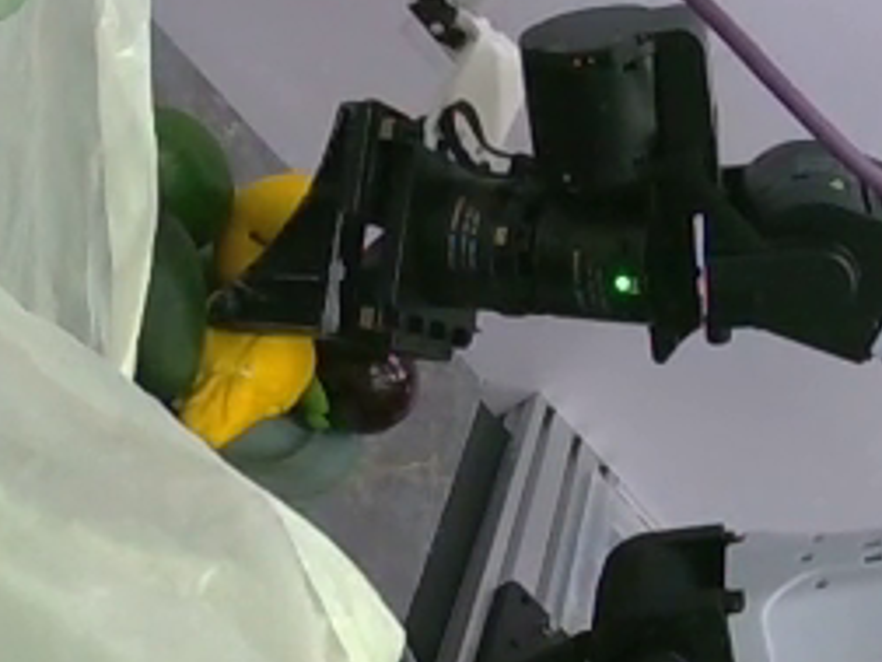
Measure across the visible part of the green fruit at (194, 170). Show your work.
Real size: about 5.8 cm
Opposite edges: (192, 119), (198, 241)
Size in the image = sqrt((198 - 192)^2 + (241 - 119)^2) = 122 px
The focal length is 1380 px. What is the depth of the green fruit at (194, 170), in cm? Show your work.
Depth = focal length * real size / size in the image = 1380 * 5.8 / 122 = 65.6 cm
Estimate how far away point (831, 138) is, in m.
0.532
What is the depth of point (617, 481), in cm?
98.6
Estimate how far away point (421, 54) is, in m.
0.834
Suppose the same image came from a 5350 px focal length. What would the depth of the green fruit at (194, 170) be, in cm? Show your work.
Depth = focal length * real size / size in the image = 5350 * 5.8 / 122 = 254.3 cm
